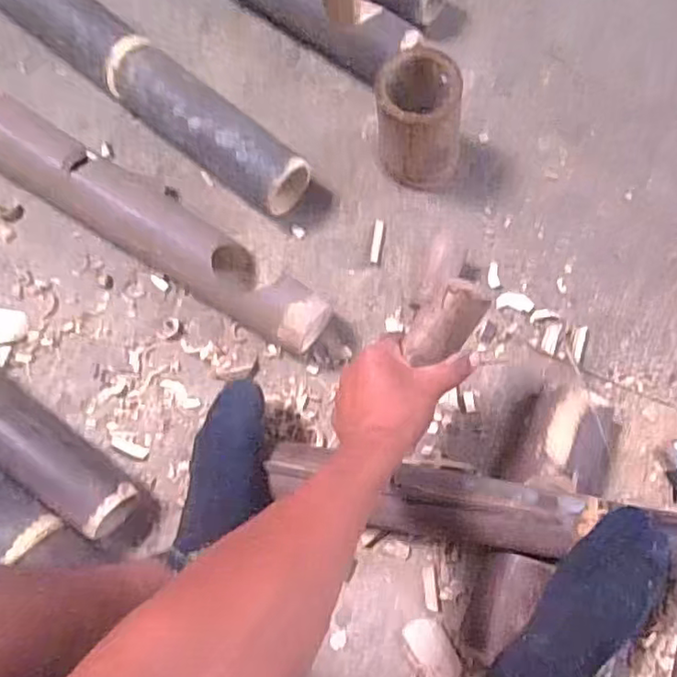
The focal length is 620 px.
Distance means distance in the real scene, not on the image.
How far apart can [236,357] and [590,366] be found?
382 millimetres

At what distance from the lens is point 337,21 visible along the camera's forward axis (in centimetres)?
74.5

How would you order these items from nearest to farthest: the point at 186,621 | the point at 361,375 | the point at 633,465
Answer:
the point at 186,621
the point at 361,375
the point at 633,465

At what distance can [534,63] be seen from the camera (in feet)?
2.510

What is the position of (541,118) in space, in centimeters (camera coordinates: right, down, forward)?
(24.6, -25.9, 74.1)

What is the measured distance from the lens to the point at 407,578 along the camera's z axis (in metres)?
0.589

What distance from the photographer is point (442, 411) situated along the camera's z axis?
638 millimetres

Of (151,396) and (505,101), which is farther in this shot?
(505,101)

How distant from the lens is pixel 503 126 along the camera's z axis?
2.431 feet

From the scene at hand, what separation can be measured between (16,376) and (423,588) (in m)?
0.452

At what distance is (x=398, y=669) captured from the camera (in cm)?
55.8

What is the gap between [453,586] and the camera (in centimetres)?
58.3

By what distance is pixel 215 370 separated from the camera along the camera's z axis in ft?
2.164

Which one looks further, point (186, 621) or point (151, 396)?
point (151, 396)

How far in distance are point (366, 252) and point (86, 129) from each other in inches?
12.96

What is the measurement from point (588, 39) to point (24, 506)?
805mm

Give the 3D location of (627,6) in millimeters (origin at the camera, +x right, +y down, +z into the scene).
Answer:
(371, -417, 787)

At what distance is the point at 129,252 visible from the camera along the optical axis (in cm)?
69.6

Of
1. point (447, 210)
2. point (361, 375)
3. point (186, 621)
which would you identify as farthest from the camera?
point (447, 210)

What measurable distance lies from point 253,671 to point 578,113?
2.323 ft

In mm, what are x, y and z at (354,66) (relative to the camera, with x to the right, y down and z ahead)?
(26, -310, 766)

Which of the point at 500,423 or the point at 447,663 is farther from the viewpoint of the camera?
the point at 500,423

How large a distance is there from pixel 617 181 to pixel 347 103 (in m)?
0.330
